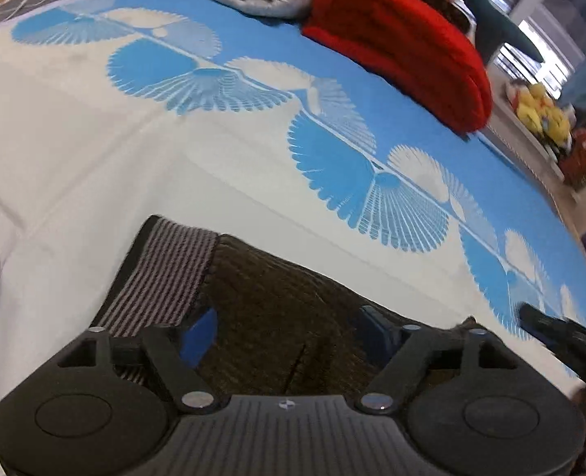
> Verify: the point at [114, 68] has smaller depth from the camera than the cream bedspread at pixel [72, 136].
no
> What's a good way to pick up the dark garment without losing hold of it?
Pinch a raised fold firmly.
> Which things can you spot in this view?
A black gripper with blue on its fingers, a dark ribbed garment, a patterned bedspread, a red fabric item and some blurry things in the background.
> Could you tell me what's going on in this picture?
A black gripper is positioned over a dark ribbed garment lying on a bed with a cream and blue fan-patterned cover.
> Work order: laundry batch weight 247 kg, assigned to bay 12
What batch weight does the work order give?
247 kg
